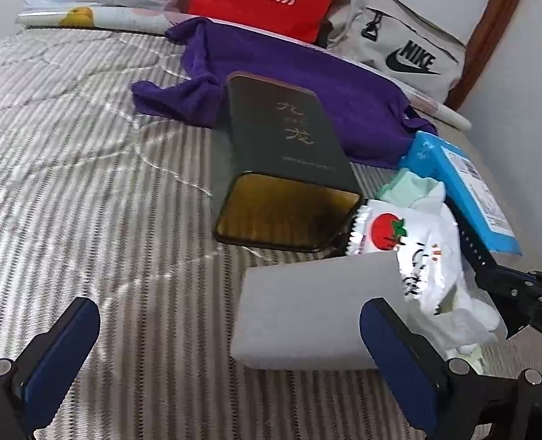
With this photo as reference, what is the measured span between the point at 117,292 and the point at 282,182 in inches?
4.15

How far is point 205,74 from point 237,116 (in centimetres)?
8.7

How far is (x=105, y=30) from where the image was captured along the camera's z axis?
33.5 cm

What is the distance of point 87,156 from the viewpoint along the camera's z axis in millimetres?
196

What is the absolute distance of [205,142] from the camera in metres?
0.251

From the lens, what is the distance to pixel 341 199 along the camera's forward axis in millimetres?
176

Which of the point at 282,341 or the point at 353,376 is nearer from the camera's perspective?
the point at 282,341

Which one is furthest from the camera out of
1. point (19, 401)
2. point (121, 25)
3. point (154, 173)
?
point (121, 25)

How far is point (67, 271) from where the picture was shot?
0.142m

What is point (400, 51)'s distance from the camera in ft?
1.593

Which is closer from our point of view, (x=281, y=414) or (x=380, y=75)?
(x=281, y=414)

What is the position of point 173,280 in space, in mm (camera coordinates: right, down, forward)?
(-54, 34, 166)

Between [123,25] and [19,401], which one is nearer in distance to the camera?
[19,401]

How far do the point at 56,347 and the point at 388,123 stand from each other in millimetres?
453

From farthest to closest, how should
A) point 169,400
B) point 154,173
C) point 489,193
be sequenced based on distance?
point 489,193 > point 154,173 > point 169,400

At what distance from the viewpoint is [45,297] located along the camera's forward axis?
0.420ft

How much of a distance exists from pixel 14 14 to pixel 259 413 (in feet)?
2.476

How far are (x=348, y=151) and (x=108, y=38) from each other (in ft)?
1.118

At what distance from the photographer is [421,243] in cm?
16.6

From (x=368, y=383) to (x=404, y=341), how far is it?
112 mm

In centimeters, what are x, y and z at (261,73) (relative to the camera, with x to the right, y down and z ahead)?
(-0.8, -18.8, 36.9)

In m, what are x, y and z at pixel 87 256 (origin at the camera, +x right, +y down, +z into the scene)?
(-0.102, 0.022, 0.152)

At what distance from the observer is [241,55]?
371 mm
